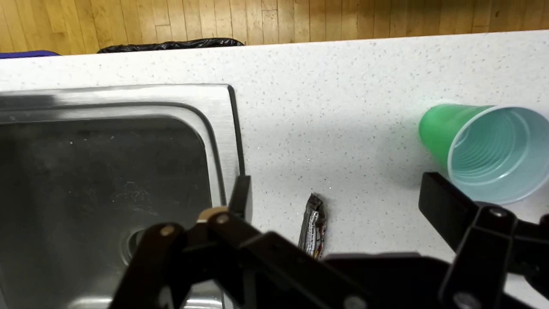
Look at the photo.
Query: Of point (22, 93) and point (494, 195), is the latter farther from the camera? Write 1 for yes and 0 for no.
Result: 0
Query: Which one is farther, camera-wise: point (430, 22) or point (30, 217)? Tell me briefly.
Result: Point (430, 22).
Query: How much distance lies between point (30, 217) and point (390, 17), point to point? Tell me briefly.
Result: Roughly 1192 mm.
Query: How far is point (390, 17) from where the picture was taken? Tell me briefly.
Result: Roughly 1136 mm from the viewpoint.
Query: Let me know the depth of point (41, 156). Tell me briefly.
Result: 558 mm from the camera.
